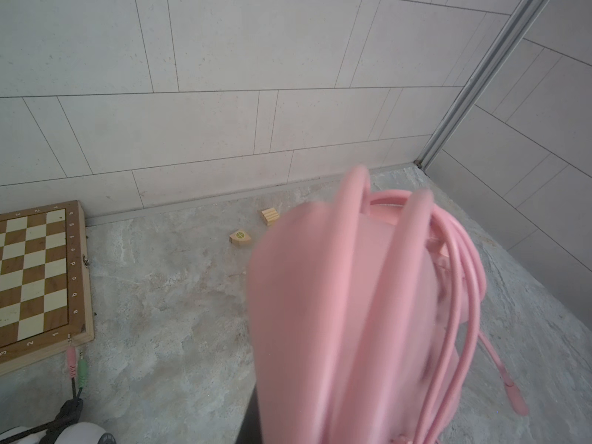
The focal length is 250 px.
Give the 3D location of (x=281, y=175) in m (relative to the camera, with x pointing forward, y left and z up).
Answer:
(0.614, 0.040, 0.103)

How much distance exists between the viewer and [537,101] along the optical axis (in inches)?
23.71

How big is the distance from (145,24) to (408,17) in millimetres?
439

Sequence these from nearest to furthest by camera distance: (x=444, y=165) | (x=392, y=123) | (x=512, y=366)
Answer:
(x=512, y=366), (x=392, y=123), (x=444, y=165)

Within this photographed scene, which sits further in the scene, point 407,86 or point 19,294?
point 407,86

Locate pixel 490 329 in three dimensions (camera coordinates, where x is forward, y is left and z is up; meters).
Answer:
(0.477, -0.349, -0.184)

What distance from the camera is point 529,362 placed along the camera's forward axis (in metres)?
0.454

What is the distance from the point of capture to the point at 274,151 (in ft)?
1.813

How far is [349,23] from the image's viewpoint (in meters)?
0.441

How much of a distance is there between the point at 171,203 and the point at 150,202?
0.041 metres

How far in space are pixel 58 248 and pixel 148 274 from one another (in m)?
0.135

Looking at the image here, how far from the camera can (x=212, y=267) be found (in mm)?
421

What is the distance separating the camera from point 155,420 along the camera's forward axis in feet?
0.904

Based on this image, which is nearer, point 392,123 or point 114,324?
point 114,324

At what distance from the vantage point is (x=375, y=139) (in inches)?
26.76

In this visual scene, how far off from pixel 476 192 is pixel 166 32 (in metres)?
0.788

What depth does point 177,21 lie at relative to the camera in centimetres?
32.9

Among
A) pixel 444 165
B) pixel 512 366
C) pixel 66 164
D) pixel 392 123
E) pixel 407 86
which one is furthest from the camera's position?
pixel 444 165

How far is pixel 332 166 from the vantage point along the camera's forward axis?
0.674m

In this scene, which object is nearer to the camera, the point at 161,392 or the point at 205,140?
the point at 161,392

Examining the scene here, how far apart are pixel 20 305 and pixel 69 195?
189 millimetres

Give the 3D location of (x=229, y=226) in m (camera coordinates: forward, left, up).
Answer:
(0.484, 0.134, -0.011)

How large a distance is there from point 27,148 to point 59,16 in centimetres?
18.0
